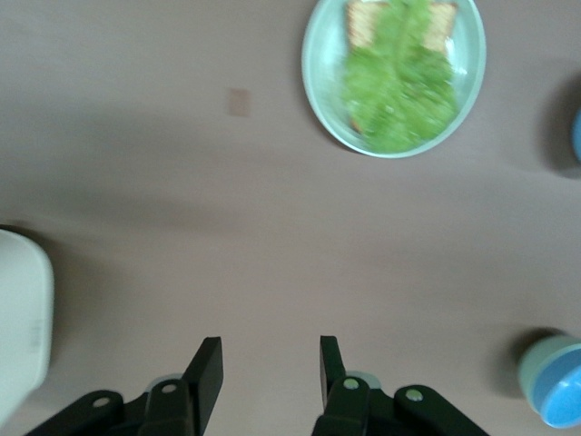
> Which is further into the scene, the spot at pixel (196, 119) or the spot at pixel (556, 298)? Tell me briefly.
I think the spot at pixel (556, 298).
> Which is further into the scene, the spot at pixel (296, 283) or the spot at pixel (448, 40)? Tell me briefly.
I think the spot at pixel (296, 283).
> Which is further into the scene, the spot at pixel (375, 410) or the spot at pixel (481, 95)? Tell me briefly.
I think the spot at pixel (481, 95).
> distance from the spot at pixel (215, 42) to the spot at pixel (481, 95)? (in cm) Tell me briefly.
approx 31cm
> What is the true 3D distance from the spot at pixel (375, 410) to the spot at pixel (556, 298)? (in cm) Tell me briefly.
It comes to 55cm.
